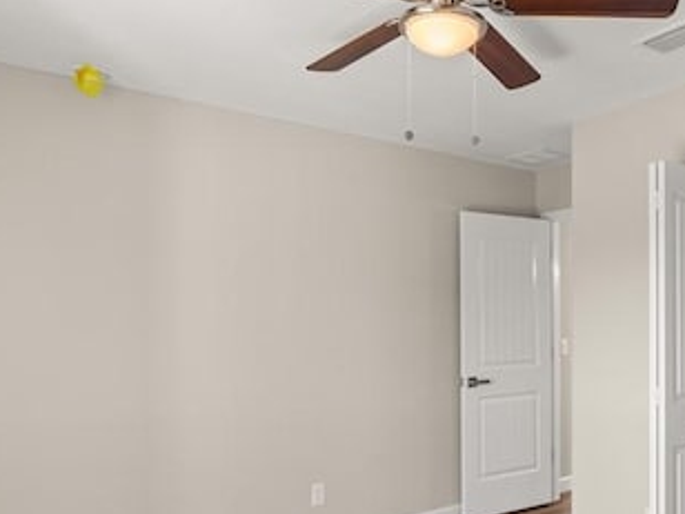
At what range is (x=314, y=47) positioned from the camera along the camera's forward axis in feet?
9.85

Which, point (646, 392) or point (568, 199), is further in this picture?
point (568, 199)

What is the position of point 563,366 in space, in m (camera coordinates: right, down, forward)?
(1.86, 0.91, 5.29)

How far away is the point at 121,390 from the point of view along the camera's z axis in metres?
3.53

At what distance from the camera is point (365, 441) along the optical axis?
13.7ft

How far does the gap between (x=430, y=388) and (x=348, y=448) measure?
28.3 inches

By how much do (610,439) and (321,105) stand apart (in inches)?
96.0

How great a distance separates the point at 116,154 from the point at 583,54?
2.31 m

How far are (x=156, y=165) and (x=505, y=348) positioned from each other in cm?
256

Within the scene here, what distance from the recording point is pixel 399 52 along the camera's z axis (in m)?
3.00

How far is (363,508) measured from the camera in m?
4.13

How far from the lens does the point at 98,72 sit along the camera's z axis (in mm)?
3476

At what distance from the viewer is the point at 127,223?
363 centimetres

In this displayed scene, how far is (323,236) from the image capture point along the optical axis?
13.7 ft

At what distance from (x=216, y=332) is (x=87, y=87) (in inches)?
52.1

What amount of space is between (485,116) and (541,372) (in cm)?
206

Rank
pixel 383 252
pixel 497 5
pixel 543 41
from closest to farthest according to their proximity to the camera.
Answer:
pixel 497 5 → pixel 543 41 → pixel 383 252

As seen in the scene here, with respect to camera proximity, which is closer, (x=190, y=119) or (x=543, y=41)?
(x=543, y=41)

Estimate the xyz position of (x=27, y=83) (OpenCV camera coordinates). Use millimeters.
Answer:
(-1387, -768, 3464)

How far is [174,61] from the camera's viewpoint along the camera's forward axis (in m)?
3.28

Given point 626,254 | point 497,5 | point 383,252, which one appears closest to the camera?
point 497,5

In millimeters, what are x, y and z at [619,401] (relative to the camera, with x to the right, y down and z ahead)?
(1519, 791, 3387)

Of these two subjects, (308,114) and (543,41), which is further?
(308,114)
